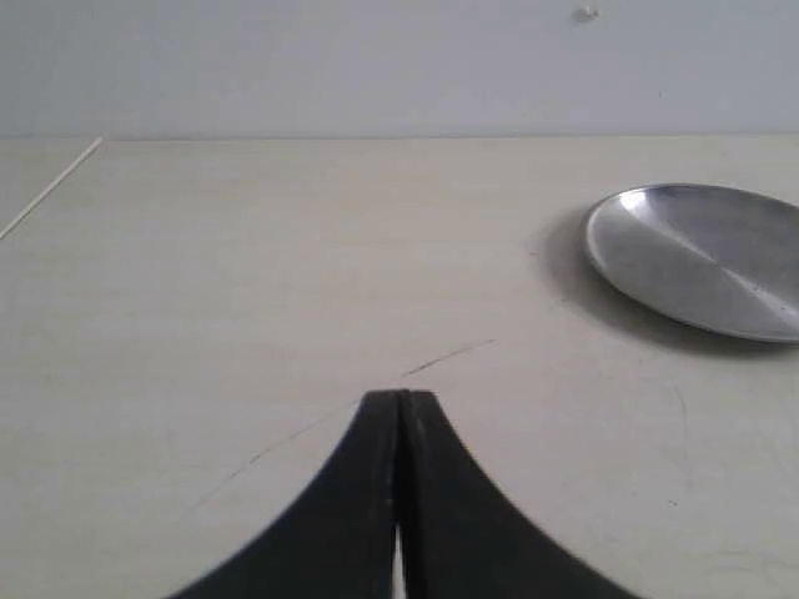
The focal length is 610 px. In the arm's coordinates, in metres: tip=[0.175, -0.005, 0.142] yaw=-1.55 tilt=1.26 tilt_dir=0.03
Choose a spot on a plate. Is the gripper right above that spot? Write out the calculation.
Plate: pixel (699, 255)
Where the gripper would land: below the picture
Error right in the picture ~ 0.224 m
Error up in the picture ~ 0.304 m
Picture right, in the arm's axes = (cos(yaw), sin(yaw)) = (cos(-1.55), sin(-1.55)) = (0.021, -1.000)
Picture up, in the arm's axes = (-sin(yaw), cos(yaw)) = (1.000, 0.021)
Move = error right * picture right + error up * picture up = 0.224 * (0.021, -1.000) + 0.304 * (1.000, 0.021) = (0.309, -0.218) m
New position = tip + move = (0.175, -0.005) + (0.309, -0.218) = (0.484, -0.223) m
Length of the move = sqrt(0.309**2 + (-0.218)**2) = 0.378 m
Lined up (within 0.02 m)? 0.378 >= 0.02, so no
